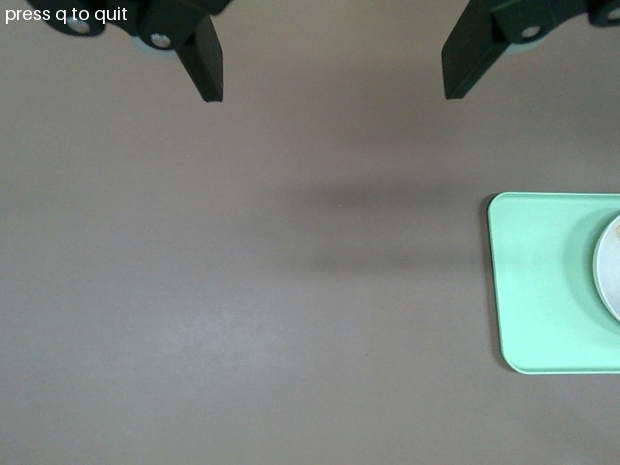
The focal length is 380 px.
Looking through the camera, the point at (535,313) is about 54.5cm away.
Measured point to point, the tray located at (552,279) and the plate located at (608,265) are 9.4cm apart.
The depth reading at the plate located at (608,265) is 56.5cm.
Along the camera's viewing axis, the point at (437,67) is 62.1cm out.
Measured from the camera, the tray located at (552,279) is 55.7cm away.
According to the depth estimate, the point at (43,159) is 54.4cm from the camera.
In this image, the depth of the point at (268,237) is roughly 54.3cm.
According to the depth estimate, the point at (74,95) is 56.7cm from the camera.
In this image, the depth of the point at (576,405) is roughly 52.4cm.
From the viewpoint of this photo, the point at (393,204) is 56.7cm away.
